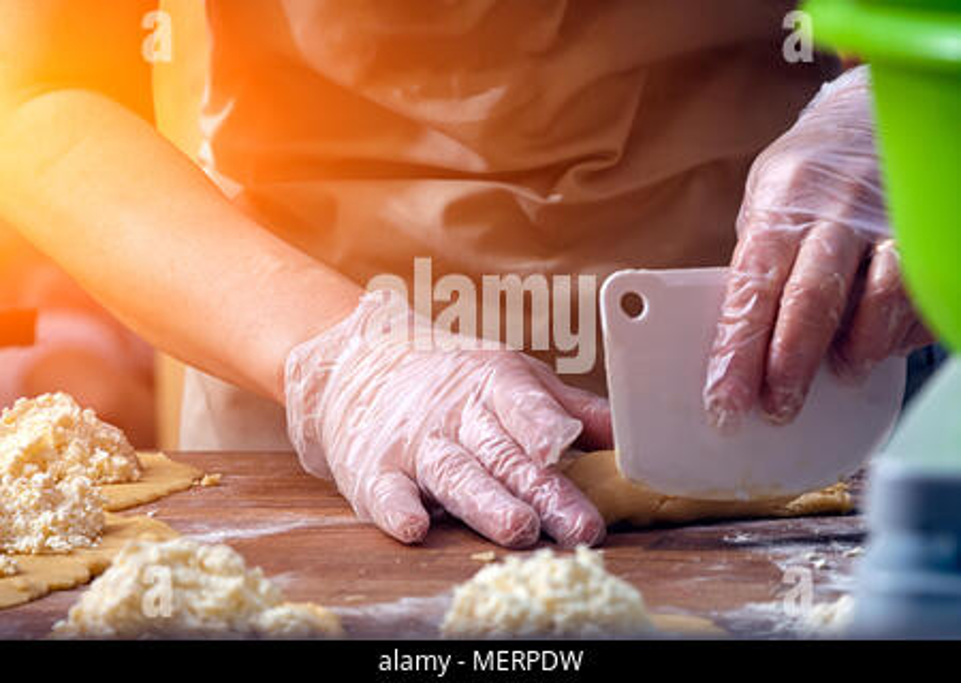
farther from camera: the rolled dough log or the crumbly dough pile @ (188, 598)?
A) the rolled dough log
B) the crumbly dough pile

A

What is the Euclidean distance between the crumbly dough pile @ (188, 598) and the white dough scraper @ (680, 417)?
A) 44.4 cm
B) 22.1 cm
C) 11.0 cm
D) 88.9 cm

B

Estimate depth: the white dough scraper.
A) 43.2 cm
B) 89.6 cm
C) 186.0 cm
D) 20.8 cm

B

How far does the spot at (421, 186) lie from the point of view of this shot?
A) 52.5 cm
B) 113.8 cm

B

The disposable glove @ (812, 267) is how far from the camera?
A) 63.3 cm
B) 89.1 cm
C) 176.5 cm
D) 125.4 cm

B

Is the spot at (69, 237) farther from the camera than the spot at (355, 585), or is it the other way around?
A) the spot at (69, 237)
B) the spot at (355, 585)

A

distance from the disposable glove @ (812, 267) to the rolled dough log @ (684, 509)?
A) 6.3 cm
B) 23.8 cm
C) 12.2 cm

C

